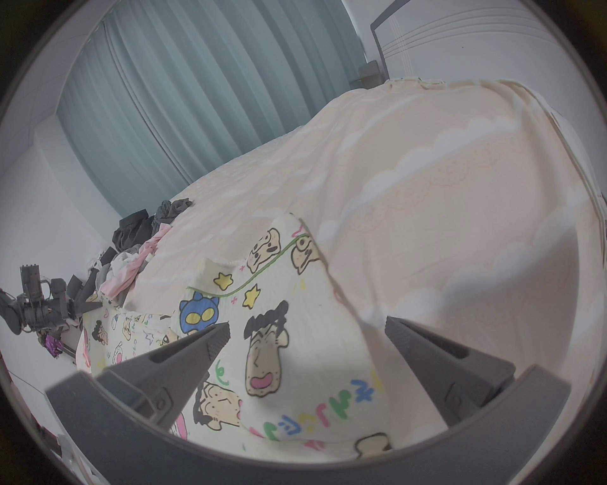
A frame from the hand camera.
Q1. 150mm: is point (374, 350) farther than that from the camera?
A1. no

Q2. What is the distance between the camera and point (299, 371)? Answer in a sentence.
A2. It's about 73mm away.

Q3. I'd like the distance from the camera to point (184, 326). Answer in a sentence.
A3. Its depth is about 122mm.

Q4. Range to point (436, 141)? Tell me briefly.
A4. Estimated at 72mm.

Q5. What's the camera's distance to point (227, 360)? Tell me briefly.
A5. About 104mm.

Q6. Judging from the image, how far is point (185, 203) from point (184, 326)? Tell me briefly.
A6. Somewhere around 583mm.

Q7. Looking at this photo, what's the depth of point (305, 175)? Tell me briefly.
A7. 224mm or so.

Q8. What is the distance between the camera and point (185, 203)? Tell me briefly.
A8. Approximately 535mm.

